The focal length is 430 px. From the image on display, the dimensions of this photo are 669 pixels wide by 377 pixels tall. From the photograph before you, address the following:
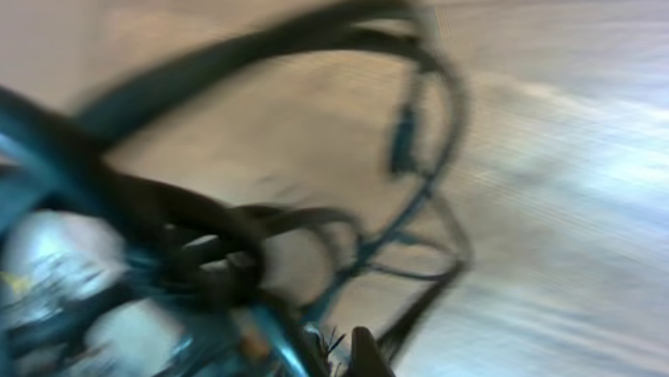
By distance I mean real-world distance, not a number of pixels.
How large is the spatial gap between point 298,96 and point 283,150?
0.06 meters

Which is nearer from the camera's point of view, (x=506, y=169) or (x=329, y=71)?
(x=506, y=169)

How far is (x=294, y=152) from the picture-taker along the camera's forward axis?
48.4 cm

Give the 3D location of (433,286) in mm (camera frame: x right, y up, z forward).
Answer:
(92, -90, 390)

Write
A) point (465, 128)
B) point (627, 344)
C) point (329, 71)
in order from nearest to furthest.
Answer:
point (627, 344) < point (465, 128) < point (329, 71)

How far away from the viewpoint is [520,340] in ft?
1.14

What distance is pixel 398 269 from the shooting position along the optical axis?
410mm

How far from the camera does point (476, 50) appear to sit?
0.38 meters

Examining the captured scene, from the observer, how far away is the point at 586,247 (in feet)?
1.07

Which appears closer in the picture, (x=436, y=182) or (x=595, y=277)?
(x=595, y=277)

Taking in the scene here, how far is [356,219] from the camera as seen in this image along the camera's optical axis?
43.7cm

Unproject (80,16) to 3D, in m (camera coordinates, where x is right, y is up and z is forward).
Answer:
(-0.439, 0.298, 0.748)

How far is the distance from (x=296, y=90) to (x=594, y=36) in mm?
293

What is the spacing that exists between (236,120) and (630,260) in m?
0.43

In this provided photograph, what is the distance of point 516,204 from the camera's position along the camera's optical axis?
13.99 inches

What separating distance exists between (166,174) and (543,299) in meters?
0.49

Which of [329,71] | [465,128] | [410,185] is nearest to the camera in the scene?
[465,128]

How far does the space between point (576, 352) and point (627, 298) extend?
5.7cm

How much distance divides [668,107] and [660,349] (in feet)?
0.58

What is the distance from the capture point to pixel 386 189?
1.381 ft

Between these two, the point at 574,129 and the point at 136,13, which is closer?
the point at 574,129

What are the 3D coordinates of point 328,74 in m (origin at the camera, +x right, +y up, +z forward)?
(-0.006, 0.123, 0.464)

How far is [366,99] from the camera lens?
1.435 ft
